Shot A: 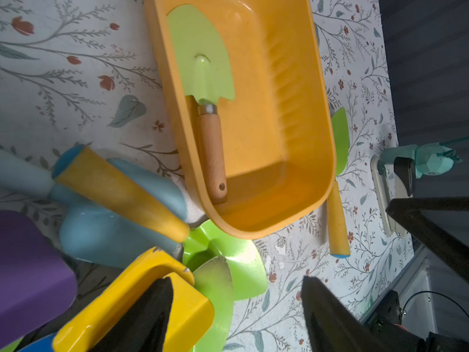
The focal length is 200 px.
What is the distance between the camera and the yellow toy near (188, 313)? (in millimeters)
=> 165
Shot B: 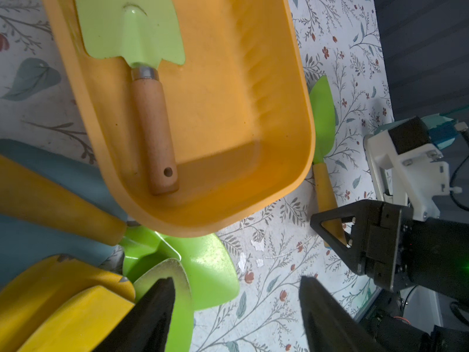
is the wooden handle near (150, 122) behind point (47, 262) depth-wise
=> Yes
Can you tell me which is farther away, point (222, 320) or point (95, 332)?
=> point (222, 320)
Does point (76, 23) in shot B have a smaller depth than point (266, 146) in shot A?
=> Yes
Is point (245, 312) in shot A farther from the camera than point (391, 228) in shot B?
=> Yes
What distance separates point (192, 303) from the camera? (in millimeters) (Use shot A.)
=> 166
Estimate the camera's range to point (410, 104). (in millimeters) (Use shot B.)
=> 451
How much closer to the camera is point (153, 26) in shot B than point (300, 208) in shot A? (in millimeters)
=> 35
